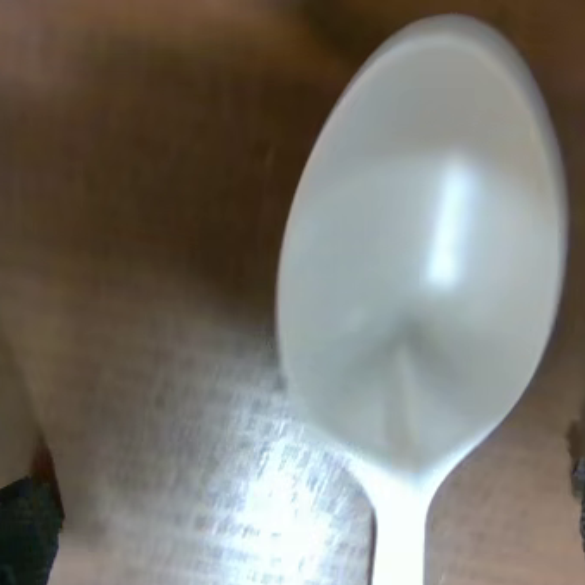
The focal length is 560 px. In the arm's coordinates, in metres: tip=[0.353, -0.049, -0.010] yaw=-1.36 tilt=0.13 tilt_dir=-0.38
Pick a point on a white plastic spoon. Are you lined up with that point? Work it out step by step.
White plastic spoon: pixel (425, 240)
Spot straight below the gripper: (308, 503)
Gap right in the image ≈ 0.015 m
Gap up in the image ≈ 0.048 m
Image right, in the arm's axes = (cos(yaw), sin(yaw)) = (cos(-1.36), sin(-1.36)) = (0.209, -0.978)
Image up, in the arm's axes = (-sin(yaw), cos(yaw)) = (0.978, 0.209)
Move = gap right × image right + gap up × image up = 0.015 × (0.209, -0.978) + 0.048 × (0.978, 0.209) = (0.050, -0.005) m
Goal = tip + move = (0.353, -0.049) + (0.050, -0.005) = (0.403, -0.054) m
Length of the move = √(0.050² + (-0.005)²) = 0.050 m
Lined up (within 0.02 m)? 0.050 ≥ 0.02, so no
